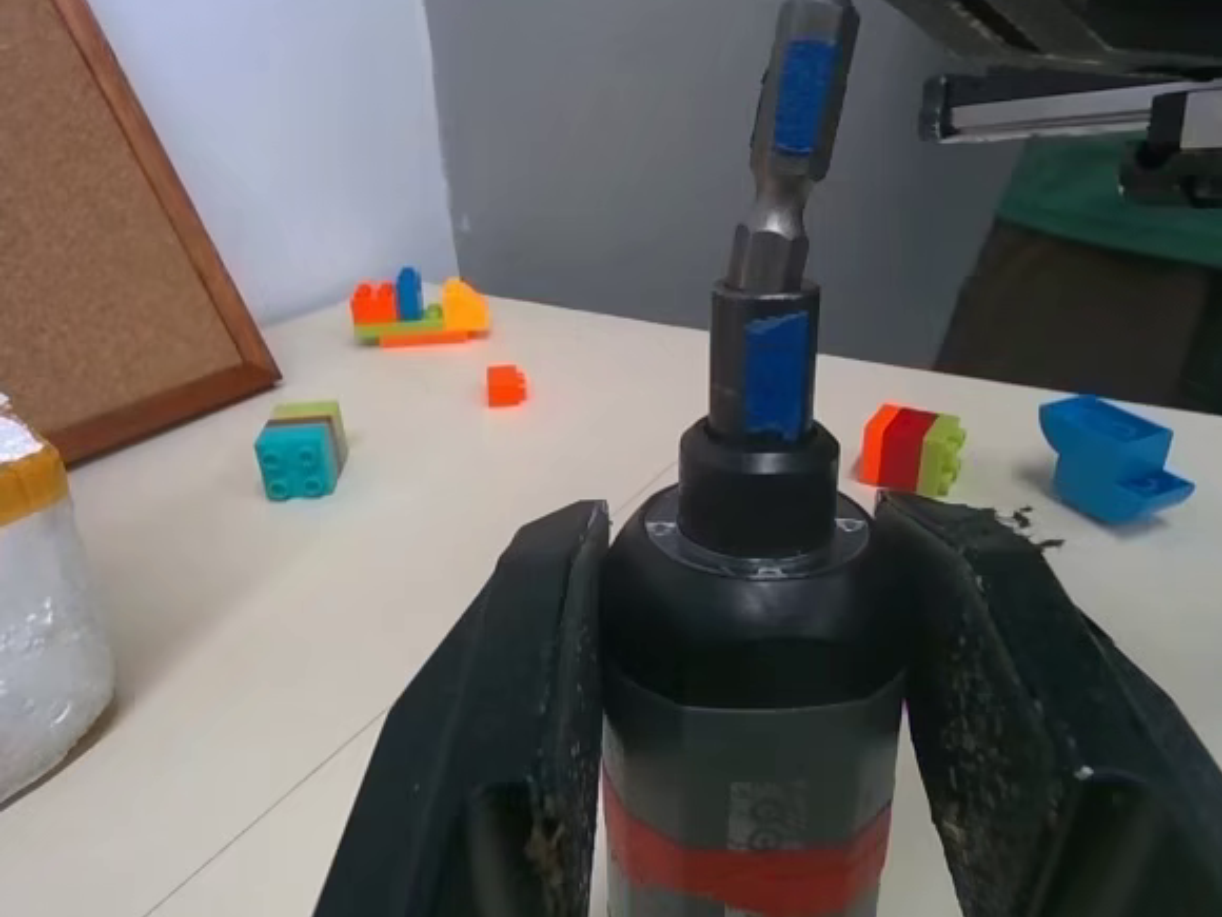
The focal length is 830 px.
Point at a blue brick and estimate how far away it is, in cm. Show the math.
Location: (298, 454)
Edges: (259, 464), (336, 455)
Span in pixels = √((336 − 259)² + (464 − 455)²) = 78 px
True span ≈ 3.5 cm
Depth = focal length × true span ÷ span in pixels = 830 × 3.5 ÷ 78 = 37.2 cm
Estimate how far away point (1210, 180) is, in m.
0.126
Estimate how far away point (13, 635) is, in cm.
22.5
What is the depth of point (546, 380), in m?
0.538
